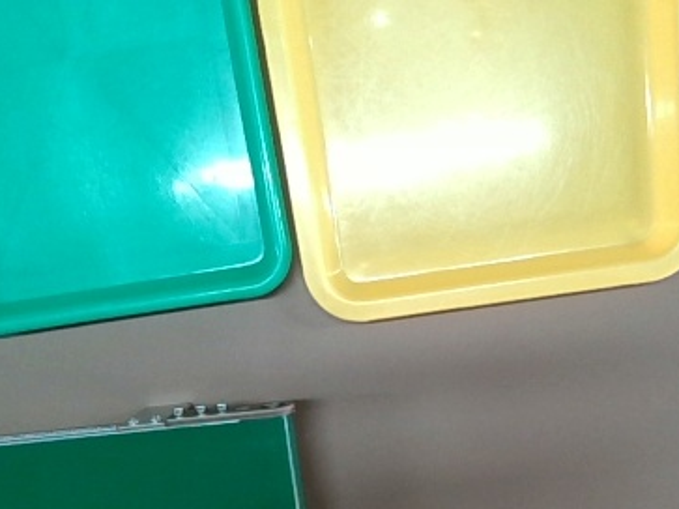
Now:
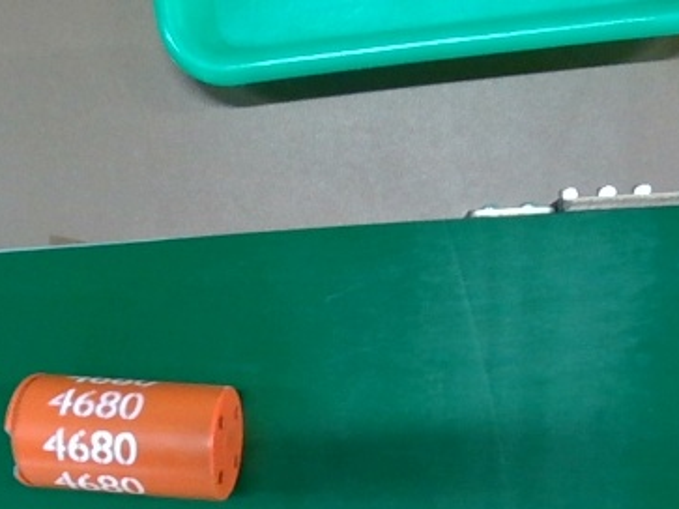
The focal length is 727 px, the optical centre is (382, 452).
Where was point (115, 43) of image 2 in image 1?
out of view
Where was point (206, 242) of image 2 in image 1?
out of view
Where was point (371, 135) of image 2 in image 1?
[86, 352]
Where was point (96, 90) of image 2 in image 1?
out of view
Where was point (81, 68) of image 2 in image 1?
out of view
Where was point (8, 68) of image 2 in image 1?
out of view
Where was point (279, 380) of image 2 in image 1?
out of view
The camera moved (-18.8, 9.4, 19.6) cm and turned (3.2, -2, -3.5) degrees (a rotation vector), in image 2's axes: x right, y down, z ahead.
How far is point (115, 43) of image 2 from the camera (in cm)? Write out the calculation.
Same point in image 1: out of view, so can't triangulate
Depth: about 33.9 cm
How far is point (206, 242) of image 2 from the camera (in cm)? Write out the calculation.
Same point in image 1: out of view, so can't triangulate
Depth: about 28.6 cm
